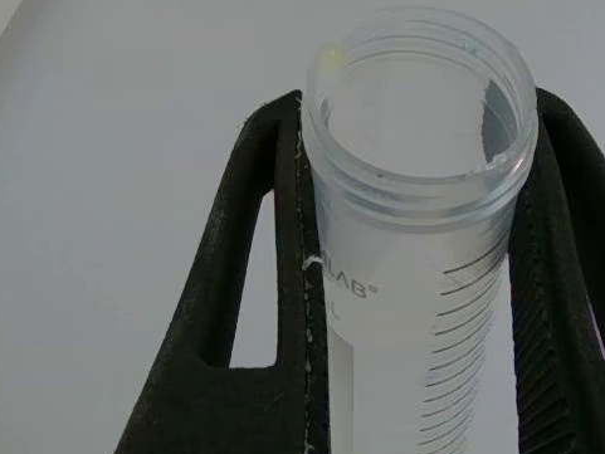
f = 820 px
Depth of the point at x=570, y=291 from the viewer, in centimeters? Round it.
12 centimeters
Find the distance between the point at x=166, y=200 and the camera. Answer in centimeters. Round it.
37 centimeters
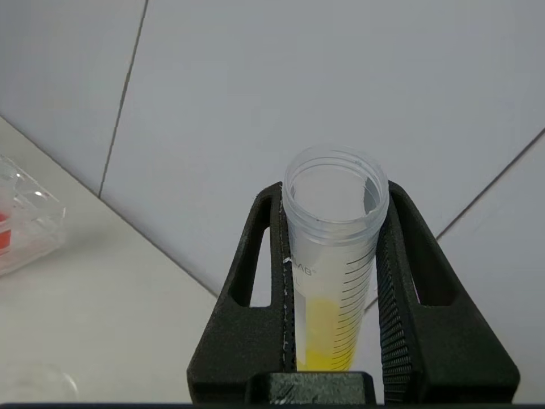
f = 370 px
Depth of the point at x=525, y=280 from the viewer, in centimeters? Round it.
33 centimeters
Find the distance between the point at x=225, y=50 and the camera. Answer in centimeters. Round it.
39 centimeters
